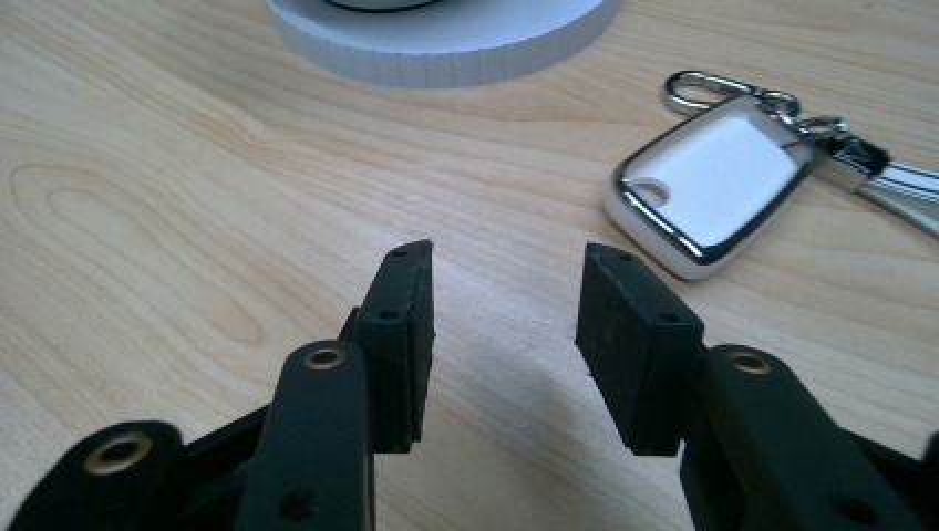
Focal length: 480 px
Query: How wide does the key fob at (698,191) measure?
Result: 40 millimetres
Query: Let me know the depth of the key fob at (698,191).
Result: 142 millimetres
